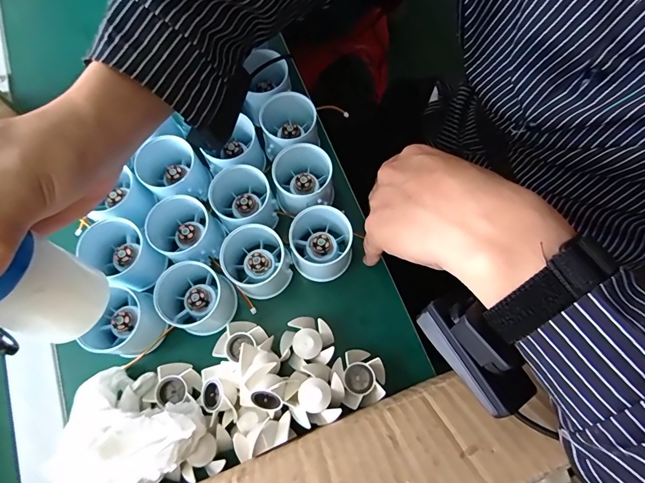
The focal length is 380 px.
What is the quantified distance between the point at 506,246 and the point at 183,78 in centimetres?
22.3

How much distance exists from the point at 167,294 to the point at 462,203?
0.249m

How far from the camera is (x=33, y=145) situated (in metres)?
0.196

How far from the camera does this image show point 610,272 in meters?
0.179

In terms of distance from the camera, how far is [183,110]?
0.833 feet

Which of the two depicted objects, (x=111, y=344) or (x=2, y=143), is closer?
(x=2, y=143)

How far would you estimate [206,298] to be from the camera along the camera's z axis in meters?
0.320

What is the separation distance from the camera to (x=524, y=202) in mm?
204

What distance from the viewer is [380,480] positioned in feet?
0.705

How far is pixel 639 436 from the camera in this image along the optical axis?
0.530 feet

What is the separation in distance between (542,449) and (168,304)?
286 millimetres

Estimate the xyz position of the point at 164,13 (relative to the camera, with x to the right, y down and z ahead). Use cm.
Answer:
(-10.1, -14.7, 24.7)

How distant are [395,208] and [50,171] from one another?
0.195 meters

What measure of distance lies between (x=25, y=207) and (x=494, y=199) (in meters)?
0.236

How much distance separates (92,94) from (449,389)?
29.0cm

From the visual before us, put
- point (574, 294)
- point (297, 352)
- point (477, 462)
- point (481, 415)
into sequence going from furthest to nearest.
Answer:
point (297, 352) → point (481, 415) → point (477, 462) → point (574, 294)

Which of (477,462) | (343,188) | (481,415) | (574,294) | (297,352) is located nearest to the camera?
(574,294)

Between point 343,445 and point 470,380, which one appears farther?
point 343,445

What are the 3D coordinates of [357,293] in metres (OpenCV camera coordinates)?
(0.031, 0.046, 0.344)

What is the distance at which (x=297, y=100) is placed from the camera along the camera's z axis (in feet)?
1.183

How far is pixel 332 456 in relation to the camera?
237mm

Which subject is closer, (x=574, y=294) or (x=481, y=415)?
(x=574, y=294)

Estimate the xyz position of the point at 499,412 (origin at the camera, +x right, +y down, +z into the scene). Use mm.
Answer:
(93, 90, 203)
